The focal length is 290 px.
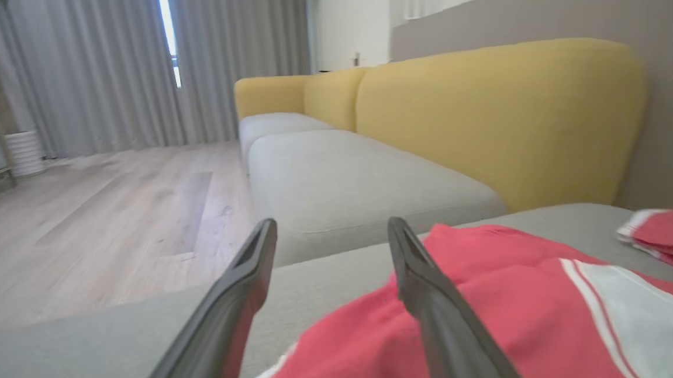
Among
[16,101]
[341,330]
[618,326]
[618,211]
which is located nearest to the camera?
[341,330]

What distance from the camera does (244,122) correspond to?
7.236ft

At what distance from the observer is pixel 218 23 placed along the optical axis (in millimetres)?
3038

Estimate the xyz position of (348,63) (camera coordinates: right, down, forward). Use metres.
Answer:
(0.094, -1.032, 2.404)

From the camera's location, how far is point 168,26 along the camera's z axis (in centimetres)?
290.6

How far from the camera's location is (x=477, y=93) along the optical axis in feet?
2.568

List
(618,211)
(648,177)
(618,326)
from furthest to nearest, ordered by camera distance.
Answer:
(648,177) → (618,211) → (618,326)

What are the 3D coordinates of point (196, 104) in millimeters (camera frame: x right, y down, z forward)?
(-1576, -946, 3194)

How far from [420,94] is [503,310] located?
3.047 ft

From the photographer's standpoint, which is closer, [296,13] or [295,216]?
[295,216]

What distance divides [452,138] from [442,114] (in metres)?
0.093

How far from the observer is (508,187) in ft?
2.324

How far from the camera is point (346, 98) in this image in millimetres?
1670

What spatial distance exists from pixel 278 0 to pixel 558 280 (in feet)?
12.137

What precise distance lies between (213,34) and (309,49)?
1.046 meters

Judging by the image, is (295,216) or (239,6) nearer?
(295,216)

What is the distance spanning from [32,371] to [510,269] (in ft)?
1.464

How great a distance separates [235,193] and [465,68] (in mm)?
1353

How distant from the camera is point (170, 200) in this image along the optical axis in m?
1.601

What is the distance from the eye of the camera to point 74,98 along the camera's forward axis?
281.0 cm

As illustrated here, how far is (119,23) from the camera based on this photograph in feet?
9.075

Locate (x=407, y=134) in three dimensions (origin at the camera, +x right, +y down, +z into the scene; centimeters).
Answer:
(27.3, -21.2, 112.4)

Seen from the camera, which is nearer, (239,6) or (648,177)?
(648,177)
